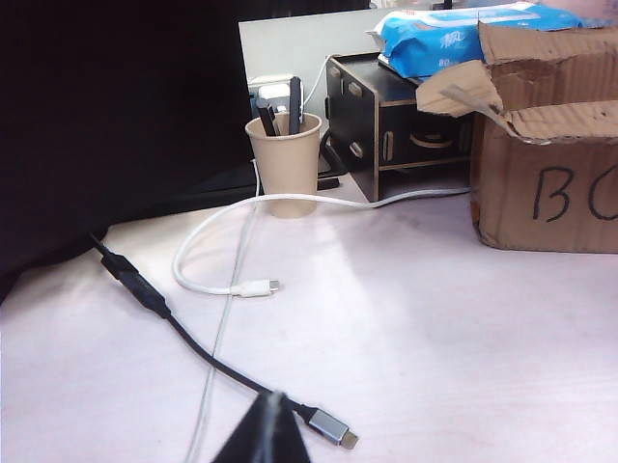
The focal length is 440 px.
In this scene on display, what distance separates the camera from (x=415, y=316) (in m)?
0.318

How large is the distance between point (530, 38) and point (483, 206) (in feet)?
0.544

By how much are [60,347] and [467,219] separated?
361mm

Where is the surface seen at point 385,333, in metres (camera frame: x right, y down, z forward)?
(0.048, 0.070, 0.306)

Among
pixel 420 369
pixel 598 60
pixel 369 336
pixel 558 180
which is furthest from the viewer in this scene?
pixel 598 60

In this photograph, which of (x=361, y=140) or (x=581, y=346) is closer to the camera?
(x=581, y=346)

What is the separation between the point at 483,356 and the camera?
283mm

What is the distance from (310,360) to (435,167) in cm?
29.6

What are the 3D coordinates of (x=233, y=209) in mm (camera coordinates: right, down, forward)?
(-92, -25, 477)

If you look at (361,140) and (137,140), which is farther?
(361,140)

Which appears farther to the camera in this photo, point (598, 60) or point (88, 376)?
point (598, 60)

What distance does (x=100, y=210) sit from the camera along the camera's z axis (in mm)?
382

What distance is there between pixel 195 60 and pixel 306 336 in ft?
0.896

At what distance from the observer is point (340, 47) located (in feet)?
2.087

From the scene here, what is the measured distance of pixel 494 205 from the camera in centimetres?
36.4

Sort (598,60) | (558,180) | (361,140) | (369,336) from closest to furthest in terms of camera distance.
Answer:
(369,336), (558,180), (598,60), (361,140)

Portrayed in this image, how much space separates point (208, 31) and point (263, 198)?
0.530ft

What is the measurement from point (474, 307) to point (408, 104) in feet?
0.651

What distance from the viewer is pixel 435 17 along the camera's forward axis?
455mm

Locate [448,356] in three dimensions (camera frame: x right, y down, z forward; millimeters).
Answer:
(85, 80, 285)

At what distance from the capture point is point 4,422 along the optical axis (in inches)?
10.42

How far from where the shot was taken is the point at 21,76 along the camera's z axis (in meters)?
0.309

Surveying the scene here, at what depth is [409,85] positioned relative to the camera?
439mm
